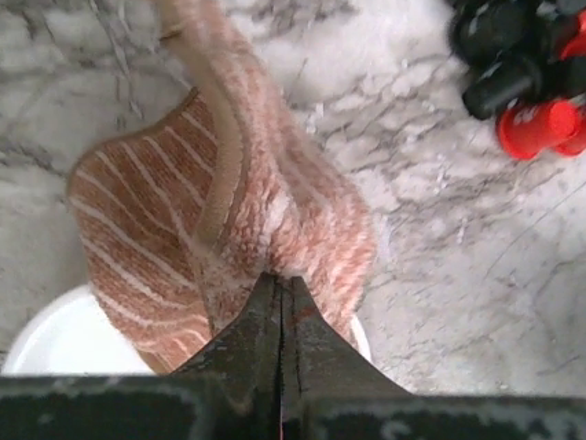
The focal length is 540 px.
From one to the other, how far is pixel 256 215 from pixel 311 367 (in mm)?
69

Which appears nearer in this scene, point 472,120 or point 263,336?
point 263,336

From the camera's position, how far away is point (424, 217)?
336 mm

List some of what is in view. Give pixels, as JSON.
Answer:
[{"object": "striped pink cloth", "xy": [212, 208]}]

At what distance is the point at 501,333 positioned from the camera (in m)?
0.34

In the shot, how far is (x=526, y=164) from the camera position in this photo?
14.18 inches

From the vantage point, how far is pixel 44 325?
0.723 ft

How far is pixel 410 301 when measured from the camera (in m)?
0.33

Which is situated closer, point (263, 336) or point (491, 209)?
point (263, 336)

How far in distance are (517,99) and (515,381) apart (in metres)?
0.18

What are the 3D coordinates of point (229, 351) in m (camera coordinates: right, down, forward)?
(-0.011, 0.022, 0.090)

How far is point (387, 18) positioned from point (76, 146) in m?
0.21

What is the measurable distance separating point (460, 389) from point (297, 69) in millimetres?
220

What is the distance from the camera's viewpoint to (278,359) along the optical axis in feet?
0.29

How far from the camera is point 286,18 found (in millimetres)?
323

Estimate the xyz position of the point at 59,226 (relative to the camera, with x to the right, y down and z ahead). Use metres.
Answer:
(-0.123, 0.003, 0.284)

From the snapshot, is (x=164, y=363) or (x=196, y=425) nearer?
(x=196, y=425)

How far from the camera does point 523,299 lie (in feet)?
1.15
